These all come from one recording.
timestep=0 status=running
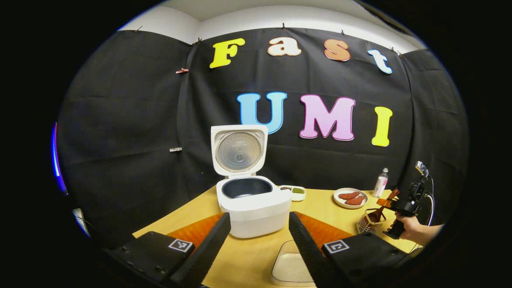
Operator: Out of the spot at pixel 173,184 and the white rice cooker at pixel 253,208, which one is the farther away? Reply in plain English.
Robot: Of the pair the spot at pixel 173,184 and the white rice cooker at pixel 253,208, the one farther out is the spot at pixel 173,184.
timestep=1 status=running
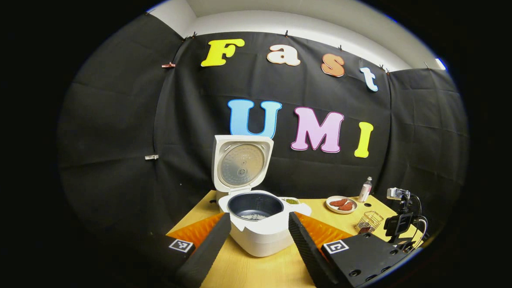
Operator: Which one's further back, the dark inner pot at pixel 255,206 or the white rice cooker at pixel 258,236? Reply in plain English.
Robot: Between the dark inner pot at pixel 255,206 and the white rice cooker at pixel 258,236, the object deeper in the scene is the dark inner pot.
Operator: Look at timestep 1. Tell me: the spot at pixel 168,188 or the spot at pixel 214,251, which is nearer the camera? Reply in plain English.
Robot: Of the spot at pixel 214,251 and the spot at pixel 168,188, the one nearer the lens is the spot at pixel 214,251.
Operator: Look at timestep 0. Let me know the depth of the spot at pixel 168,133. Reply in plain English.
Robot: The spot at pixel 168,133 sits 89.0 cm from the camera.
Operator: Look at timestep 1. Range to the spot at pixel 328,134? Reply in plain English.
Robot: From where the picture was taken, the spot at pixel 328,134 is about 81.1 cm away.
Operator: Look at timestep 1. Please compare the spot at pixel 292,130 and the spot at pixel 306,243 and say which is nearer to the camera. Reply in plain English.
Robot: Comparing the spot at pixel 292,130 with the spot at pixel 306,243, the nearer to the camera is the spot at pixel 306,243.
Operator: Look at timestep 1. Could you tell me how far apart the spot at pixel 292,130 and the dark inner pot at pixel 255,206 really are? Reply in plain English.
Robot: Between the spot at pixel 292,130 and the dark inner pot at pixel 255,206, the distance is 53.3 cm.
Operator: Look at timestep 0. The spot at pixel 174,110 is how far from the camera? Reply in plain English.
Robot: The spot at pixel 174,110 has a depth from the camera of 92.5 cm.
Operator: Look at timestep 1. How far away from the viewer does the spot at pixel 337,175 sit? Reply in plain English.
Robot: The spot at pixel 337,175 is at a depth of 82.5 cm.
